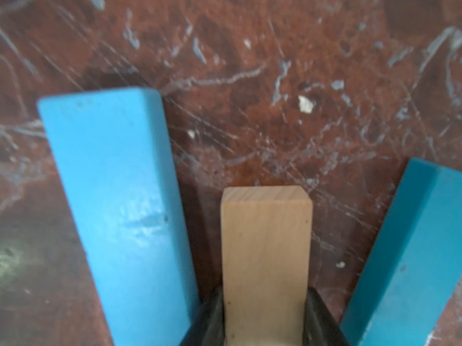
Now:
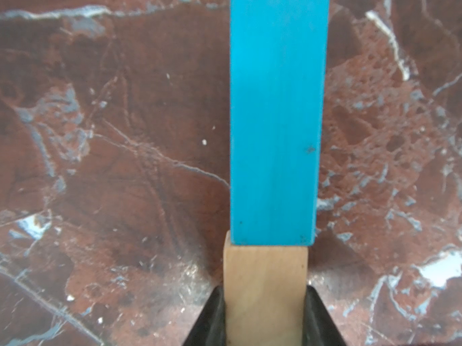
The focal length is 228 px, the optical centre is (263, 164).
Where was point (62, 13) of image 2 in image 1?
out of view
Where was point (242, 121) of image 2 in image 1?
out of view
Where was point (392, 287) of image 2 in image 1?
[454, 48]
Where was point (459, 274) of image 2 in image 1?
out of view
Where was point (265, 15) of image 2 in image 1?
out of view
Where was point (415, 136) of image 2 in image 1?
out of view
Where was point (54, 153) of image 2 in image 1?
out of view
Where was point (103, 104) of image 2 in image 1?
out of view
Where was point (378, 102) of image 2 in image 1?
out of view
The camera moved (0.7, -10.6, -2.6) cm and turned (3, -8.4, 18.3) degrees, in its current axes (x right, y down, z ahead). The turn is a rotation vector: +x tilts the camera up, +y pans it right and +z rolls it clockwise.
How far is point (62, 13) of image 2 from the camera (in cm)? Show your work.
Same point in image 1: out of view, so can't triangulate
Estimated depth ≈ 8.0 cm
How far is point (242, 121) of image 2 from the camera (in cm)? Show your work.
Same point in image 1: out of view, so can't triangulate
Estimated depth ≈ 7.2 cm
